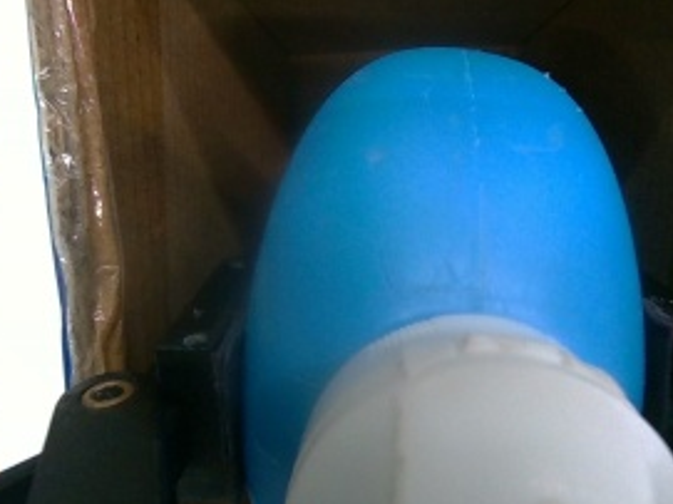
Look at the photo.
Q1. How far away does the point at (279, 261) sit from the point where this was shot?
A1. about 7.4cm

Q2. Find the depth of the blue bottle at (445, 281).
A2. about 6.5cm

Q3. Need depth of the white cap at (490, 453) from the camera.
A3. about 4.8cm

